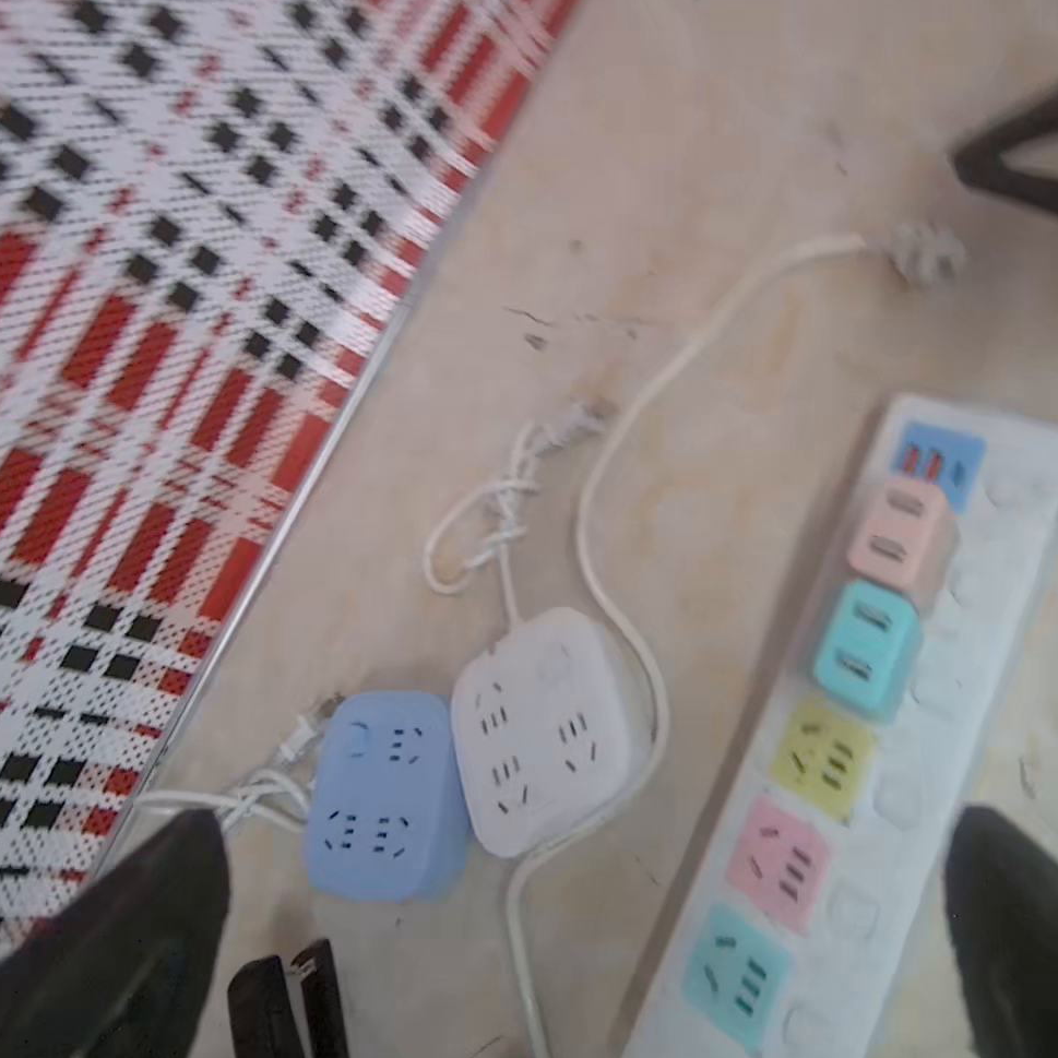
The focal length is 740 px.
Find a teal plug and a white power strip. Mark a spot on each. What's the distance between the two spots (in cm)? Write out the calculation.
Teal plug: at (871, 634), depth ≈ 26.7 cm
White power strip: at (762, 1007), depth ≈ 27.6 cm
Offset across the image ≈ 13.8 cm
Depth offset = 27.6 - 26.7 = 0.9 cm
Total distance = √(offset across the image² + depth offset²) = √(13.8² + 0.9²) = 13.8 cm
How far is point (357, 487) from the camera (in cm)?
56.8
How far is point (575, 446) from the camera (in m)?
0.473
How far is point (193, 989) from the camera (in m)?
0.088
